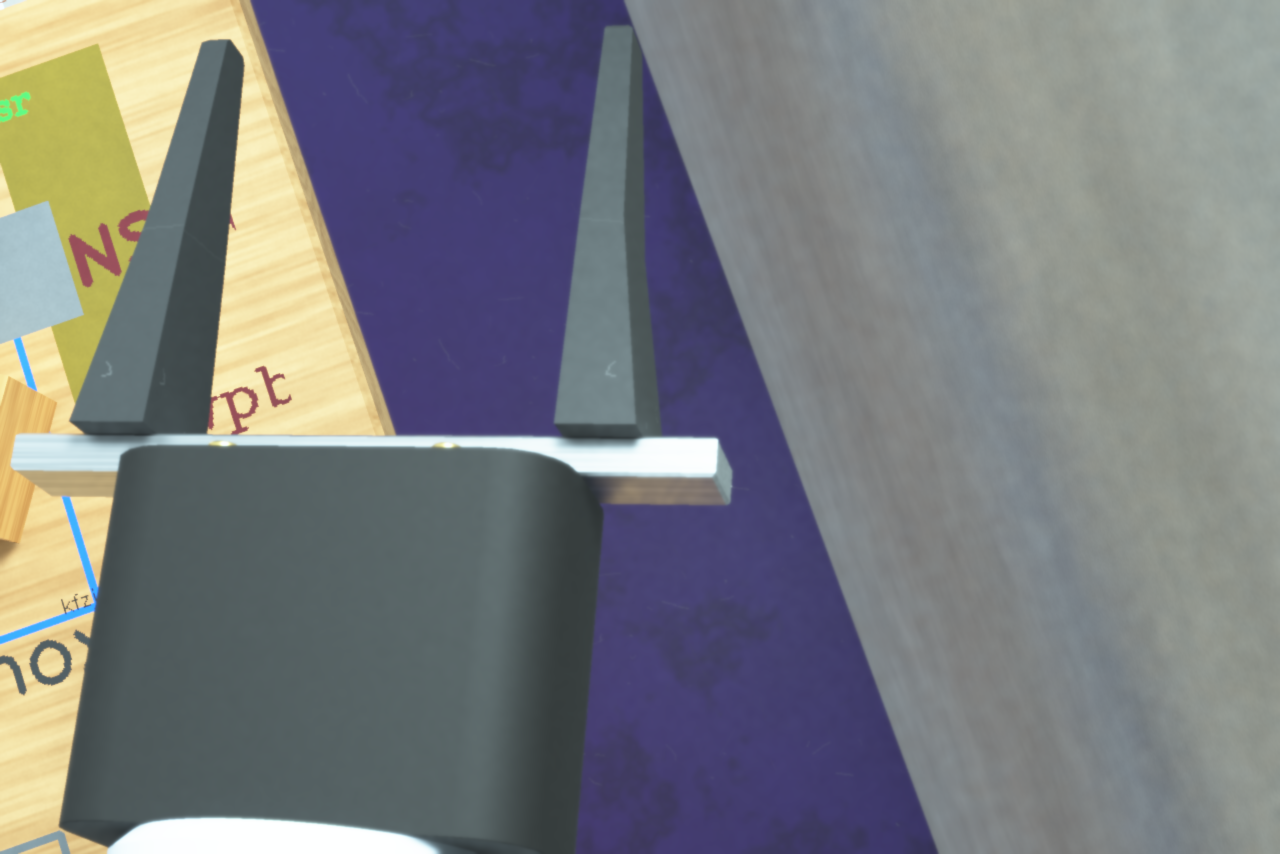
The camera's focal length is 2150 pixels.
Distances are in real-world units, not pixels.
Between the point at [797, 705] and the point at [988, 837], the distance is 33.0 cm.
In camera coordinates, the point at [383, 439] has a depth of 31.7 cm.
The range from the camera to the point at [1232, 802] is 43.4 cm.
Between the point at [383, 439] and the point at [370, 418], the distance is 21.6 cm.
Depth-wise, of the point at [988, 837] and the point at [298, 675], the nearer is the point at [298, 675].
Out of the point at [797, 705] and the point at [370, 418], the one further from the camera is the point at [797, 705].
